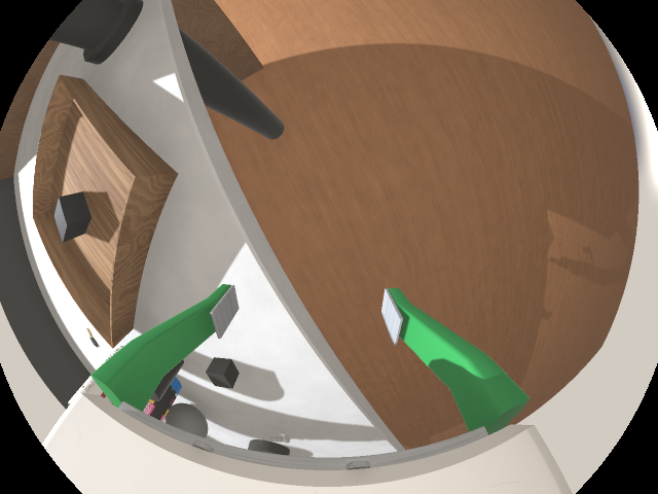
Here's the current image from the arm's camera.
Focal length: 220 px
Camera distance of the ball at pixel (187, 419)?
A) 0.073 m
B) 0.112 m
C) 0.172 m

C

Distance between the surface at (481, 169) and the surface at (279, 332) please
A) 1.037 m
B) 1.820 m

A

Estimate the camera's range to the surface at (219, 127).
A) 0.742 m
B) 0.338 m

A

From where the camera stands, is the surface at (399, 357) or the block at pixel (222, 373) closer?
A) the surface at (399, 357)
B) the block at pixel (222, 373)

B

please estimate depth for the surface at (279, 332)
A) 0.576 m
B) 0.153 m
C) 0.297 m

B

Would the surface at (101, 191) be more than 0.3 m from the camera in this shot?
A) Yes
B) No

B

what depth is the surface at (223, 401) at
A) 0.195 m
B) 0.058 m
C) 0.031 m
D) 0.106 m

A

